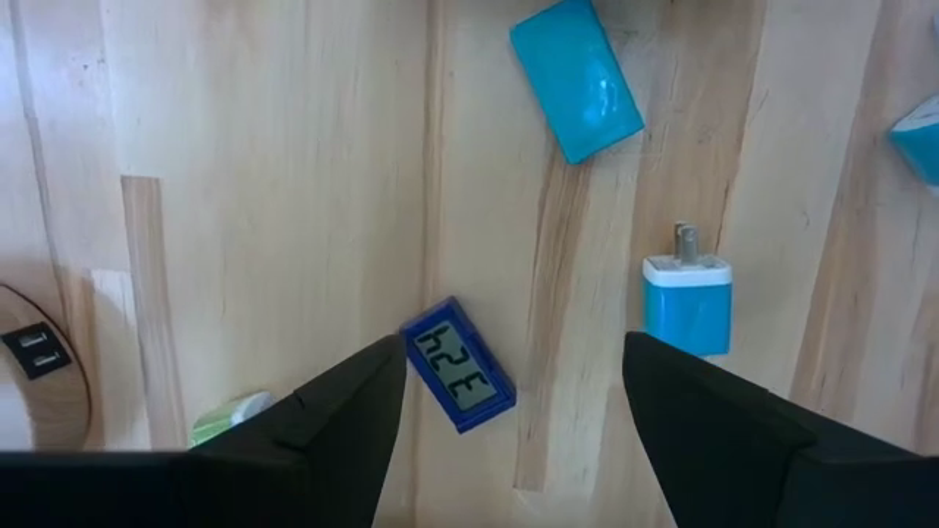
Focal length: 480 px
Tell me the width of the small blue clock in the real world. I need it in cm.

3.6 cm

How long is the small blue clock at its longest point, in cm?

6.3 cm

